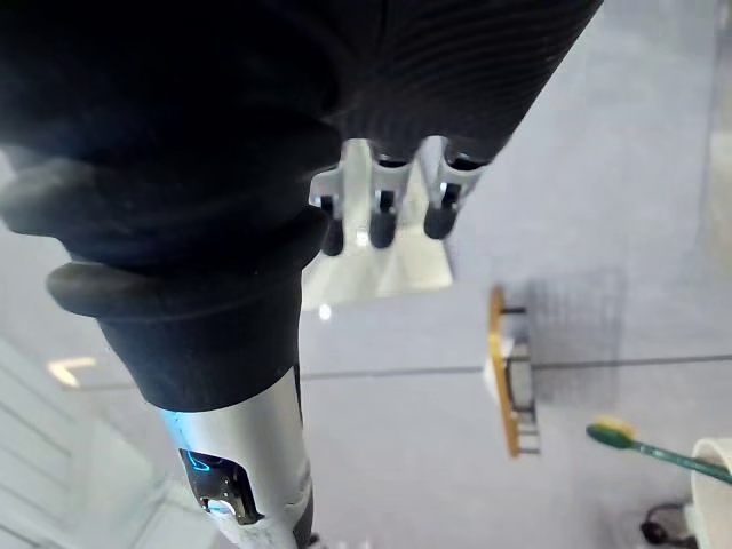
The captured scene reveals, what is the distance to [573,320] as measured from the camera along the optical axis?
553 millimetres

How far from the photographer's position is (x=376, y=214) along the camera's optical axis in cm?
17.6

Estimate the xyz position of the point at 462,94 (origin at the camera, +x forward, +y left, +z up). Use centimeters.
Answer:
(7.1, -2.2, 3.9)

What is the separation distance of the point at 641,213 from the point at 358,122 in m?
0.49

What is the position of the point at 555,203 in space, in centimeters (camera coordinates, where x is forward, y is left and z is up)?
(45.1, -25.7, 10.9)

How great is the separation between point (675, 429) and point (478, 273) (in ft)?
1.59

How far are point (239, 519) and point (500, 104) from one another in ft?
0.36

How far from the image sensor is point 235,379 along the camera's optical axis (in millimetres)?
66

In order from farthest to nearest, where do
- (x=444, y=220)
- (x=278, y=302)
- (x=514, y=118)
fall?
(x=444, y=220) → (x=514, y=118) → (x=278, y=302)

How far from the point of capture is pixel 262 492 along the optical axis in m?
0.08

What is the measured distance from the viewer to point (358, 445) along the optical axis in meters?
1.03

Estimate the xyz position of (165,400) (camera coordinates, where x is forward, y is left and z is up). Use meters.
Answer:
(0.066, 0.036, -0.022)

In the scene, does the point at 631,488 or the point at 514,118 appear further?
the point at 631,488

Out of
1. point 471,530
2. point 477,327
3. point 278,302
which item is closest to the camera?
point 278,302

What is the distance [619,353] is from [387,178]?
2.011 ft

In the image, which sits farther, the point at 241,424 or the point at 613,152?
the point at 613,152

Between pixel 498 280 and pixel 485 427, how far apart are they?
15.90 inches

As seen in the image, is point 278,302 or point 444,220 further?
point 444,220

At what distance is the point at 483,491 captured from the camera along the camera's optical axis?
3.148ft

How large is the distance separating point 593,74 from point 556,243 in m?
0.20

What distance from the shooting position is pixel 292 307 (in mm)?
70

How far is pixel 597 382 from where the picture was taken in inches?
24.26

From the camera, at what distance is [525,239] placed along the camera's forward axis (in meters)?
0.49
